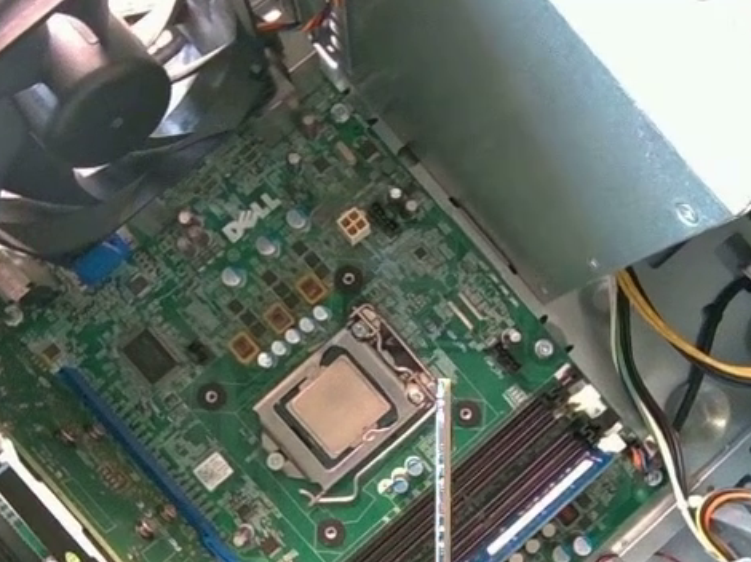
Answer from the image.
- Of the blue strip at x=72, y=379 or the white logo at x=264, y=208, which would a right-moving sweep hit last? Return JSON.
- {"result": "the white logo"}
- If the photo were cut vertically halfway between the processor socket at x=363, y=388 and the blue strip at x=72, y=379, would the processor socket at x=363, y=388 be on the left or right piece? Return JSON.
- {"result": "right"}
